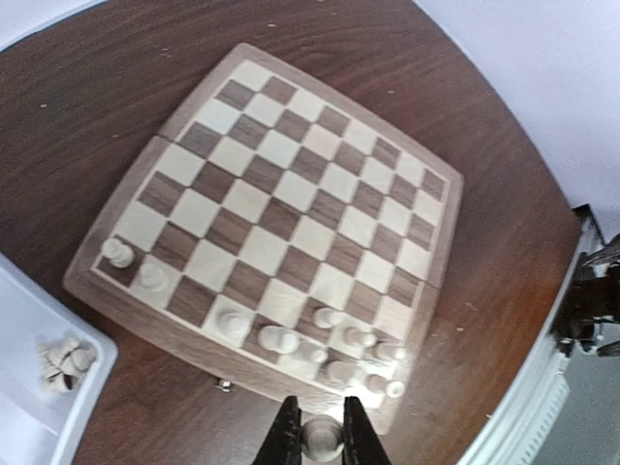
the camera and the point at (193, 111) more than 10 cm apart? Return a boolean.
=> true
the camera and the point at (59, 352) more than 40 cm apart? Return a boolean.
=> false
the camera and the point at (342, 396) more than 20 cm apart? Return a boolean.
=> true
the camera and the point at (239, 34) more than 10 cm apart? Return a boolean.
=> true
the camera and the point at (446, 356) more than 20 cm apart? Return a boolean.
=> true
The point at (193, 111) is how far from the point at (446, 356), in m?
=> Somewhere around 0.341 m.
